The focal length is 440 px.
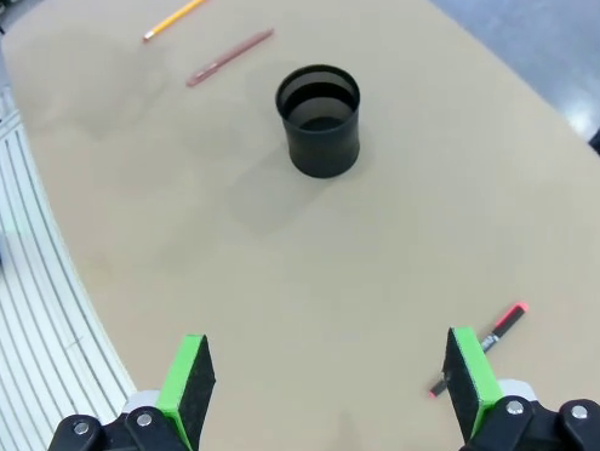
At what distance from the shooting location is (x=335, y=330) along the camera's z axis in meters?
0.44

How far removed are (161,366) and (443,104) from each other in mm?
446

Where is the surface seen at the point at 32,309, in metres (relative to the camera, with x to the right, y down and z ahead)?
(-0.442, 0.140, 0.625)

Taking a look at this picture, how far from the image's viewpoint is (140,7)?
637 mm

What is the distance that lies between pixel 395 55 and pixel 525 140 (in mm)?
201

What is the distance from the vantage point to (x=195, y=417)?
11.6 cm

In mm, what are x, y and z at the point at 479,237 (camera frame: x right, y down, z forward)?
(194, 13, 450)

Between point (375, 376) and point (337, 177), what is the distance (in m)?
0.22

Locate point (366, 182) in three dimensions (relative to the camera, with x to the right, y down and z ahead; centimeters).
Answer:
(7.4, -4.8, 48.6)

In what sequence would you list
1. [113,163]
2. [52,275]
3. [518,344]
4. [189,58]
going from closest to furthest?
[518,344], [113,163], [189,58], [52,275]

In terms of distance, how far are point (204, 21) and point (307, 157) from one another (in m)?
0.32

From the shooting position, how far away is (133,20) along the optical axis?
24.66 inches

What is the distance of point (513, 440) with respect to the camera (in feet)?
0.27

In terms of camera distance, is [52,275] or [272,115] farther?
[52,275]

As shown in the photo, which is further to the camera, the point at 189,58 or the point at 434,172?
the point at 189,58

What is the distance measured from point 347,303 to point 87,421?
36.6 centimetres

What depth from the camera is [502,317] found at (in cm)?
41.8

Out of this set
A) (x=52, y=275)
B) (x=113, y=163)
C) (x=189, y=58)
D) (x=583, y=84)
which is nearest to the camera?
(x=113, y=163)

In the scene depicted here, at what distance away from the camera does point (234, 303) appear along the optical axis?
45.7cm

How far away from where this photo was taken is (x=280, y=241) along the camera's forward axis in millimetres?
475

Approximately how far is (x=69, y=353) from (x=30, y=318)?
0.10 metres

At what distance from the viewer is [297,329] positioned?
1.448 feet

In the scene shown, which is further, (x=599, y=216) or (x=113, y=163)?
(x=113, y=163)
